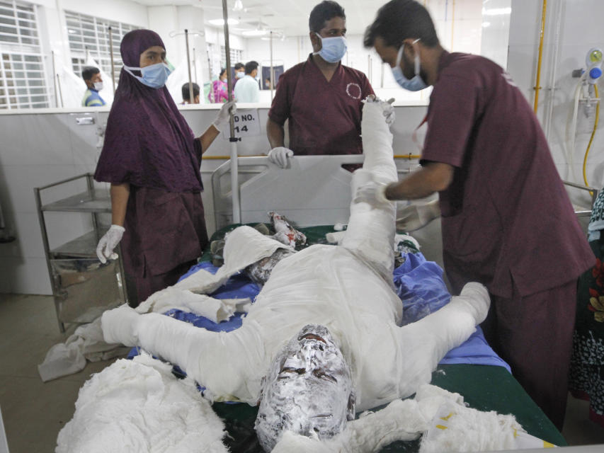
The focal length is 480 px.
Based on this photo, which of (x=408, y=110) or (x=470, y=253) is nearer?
(x=470, y=253)

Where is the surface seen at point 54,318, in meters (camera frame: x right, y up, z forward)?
(-1.77, -0.66, 3.46)

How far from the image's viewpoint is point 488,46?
3.33m

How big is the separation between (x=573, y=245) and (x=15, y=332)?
11.1 ft

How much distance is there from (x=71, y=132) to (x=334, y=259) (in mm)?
2675

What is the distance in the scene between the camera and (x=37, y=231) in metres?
3.73

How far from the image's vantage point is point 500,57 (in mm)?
3111

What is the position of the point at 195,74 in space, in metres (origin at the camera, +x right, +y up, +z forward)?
(-1.51, 2.16, 6.81)

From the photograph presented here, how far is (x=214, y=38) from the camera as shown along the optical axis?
10706mm

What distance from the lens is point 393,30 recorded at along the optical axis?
5.07ft

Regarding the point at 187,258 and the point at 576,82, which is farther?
the point at 576,82

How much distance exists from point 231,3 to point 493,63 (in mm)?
6766

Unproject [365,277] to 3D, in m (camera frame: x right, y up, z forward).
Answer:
(0.21, -0.17, 1.58)

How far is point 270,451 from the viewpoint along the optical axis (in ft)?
3.48

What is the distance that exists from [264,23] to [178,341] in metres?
8.99

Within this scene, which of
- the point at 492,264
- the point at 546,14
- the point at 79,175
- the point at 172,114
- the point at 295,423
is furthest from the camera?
the point at 79,175

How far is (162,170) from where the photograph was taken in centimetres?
222

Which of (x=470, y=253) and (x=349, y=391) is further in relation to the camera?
(x=470, y=253)

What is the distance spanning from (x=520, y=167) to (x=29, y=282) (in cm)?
376

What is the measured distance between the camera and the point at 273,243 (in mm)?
2071

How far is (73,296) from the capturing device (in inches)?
127

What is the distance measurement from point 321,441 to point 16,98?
5761mm

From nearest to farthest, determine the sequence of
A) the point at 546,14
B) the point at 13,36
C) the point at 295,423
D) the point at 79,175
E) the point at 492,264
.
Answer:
1. the point at 295,423
2. the point at 492,264
3. the point at 546,14
4. the point at 79,175
5. the point at 13,36
